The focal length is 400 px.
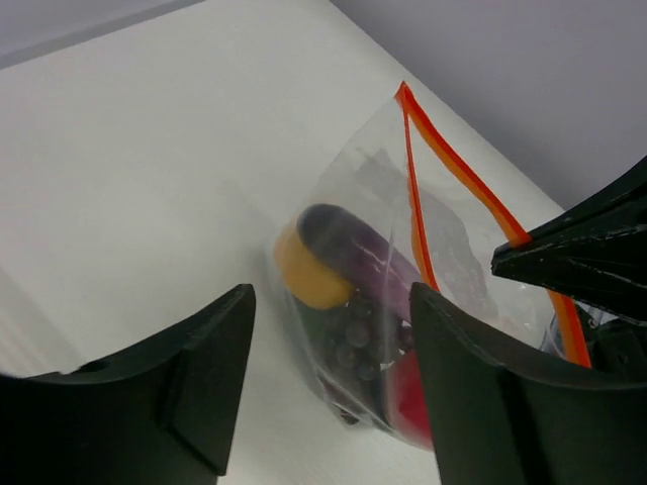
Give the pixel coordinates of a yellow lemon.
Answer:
[302,276]

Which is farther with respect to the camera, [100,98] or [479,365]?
[100,98]

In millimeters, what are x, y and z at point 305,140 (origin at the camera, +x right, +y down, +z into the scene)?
(-32, -141, 544)

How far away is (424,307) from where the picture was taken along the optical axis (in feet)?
0.420

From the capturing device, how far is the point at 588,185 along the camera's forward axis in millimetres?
659

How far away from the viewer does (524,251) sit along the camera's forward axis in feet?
0.694

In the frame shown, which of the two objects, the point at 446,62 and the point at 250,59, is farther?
the point at 446,62

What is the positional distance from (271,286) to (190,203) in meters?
0.132

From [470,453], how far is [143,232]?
405 mm

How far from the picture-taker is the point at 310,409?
395mm

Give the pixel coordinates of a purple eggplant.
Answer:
[350, 252]

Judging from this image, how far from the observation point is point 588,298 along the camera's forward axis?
20.9 centimetres

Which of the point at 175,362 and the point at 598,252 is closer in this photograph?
the point at 175,362

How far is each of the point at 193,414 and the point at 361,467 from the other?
1.170 ft

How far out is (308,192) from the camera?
508 mm

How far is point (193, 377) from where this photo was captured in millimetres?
88

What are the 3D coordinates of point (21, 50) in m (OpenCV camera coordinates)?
(-0.363, -0.229, 0.463)

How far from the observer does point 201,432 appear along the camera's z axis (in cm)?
9.4

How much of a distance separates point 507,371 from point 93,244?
0.423 m
